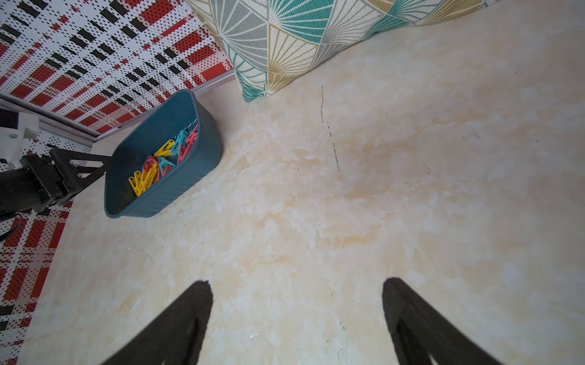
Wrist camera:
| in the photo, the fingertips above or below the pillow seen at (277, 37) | Below |
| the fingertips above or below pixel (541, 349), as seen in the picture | Above |
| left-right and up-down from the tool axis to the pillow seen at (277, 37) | Left 2 cm, then up 12 cm |
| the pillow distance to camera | 25 cm |
